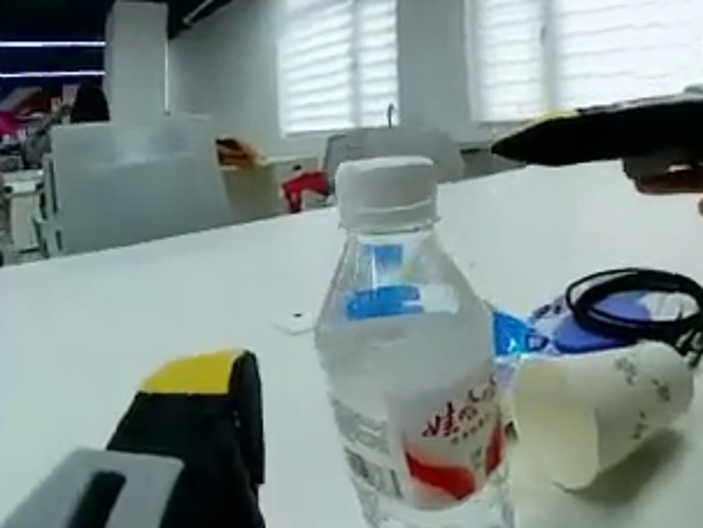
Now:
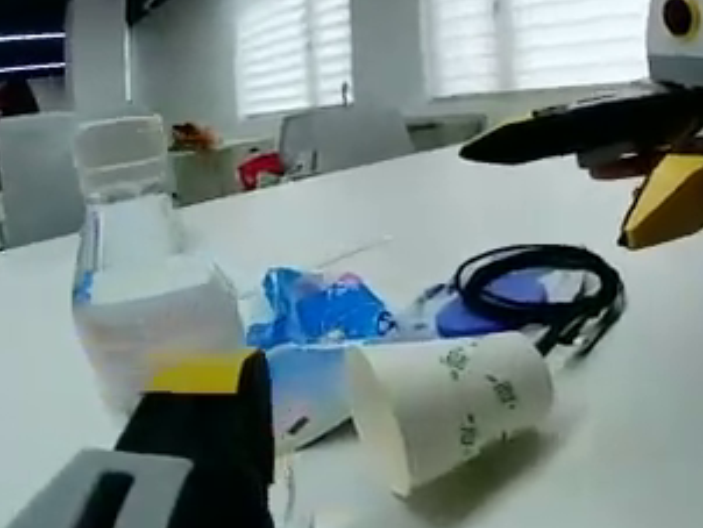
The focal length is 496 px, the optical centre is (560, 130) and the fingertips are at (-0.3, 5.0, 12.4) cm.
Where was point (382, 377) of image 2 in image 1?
[571, 383]
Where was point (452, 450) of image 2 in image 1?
[624, 443]
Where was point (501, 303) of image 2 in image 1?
[612, 321]
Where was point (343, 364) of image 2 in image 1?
[514, 374]
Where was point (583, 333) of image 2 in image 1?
[693, 347]
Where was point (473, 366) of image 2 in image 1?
[642, 372]
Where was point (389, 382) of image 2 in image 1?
[578, 387]
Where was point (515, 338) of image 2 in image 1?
[659, 348]
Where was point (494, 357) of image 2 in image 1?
[653, 365]
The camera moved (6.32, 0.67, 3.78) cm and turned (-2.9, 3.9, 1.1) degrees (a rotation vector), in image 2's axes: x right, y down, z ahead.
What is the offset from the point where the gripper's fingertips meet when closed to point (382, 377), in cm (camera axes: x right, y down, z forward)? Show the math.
Match in image 1: (571, 383)
Lens distortion: too large to triangulate
Depth ≈ 16.6 cm
Right of the camera ≈ -6.9 cm
Down from the camera ≈ 9.6 cm
From the fingertips = (right, down, depth) − fingertips = (-6.9, 9.6, 16.6) − (-0.3, 5.0, 12.4) = (-6.6, 4.6, 4.2) cm
Between the fingers? no
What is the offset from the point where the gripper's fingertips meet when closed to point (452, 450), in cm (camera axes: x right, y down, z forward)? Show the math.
Match in image 1: (624, 443)
Lens distortion: too large to triangulate
Depth ≈ 16.7 cm
Right of the camera ≈ -4.4 cm
Down from the camera ≈ 12.9 cm
From the fingertips = (right, down, depth) − fingertips = (-4.4, 12.9, 16.7) − (-0.3, 5.0, 12.4) = (-4.1, 7.9, 4.3) cm
Between the fingers? no
